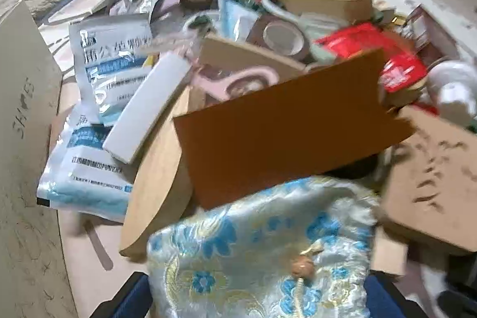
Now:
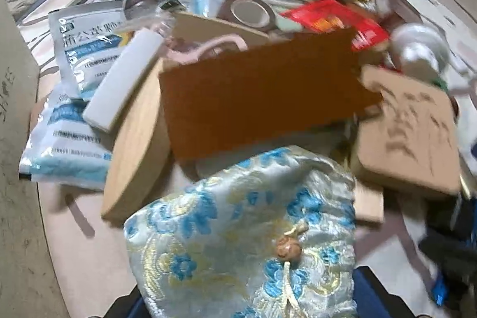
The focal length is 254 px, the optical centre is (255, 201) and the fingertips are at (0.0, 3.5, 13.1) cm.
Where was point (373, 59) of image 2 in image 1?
[408, 97]
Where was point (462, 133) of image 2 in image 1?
out of view
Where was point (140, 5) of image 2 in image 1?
[168, 17]
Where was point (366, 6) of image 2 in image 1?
[403, 33]
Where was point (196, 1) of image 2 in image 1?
[226, 19]
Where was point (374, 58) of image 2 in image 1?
[409, 96]
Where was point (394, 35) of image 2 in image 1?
[431, 70]
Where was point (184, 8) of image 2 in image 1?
[212, 28]
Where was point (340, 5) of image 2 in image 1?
[376, 32]
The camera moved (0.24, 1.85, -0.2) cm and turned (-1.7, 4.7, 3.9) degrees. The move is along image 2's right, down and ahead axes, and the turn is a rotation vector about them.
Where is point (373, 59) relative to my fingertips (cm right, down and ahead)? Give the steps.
Same point in image 1: (408, 97)
Lens distortion: too large to triangulate
Depth by eye ≈ 13.7 cm
Right of the camera ≈ 7.9 cm
Down from the camera ≈ -9.6 cm
From the fingertips = (right, down, depth) − fingertips = (7.9, -9.6, 13.7) − (0.0, 3.5, 13.1) = (7.9, -13.1, 0.6) cm
Between the fingers? no
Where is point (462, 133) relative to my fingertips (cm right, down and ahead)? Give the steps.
Same point in image 1: out of view, so can't triangulate
Depth by eye ≈ 13.7 cm
Right of the camera ≈ 15.5 cm
Down from the camera ≈ -5.1 cm
From the fingertips = (right, down, depth) − fingertips = (15.5, -5.1, 13.7) − (0.0, 3.5, 13.1) = (15.5, -8.6, 0.6) cm
Between the fingers? no
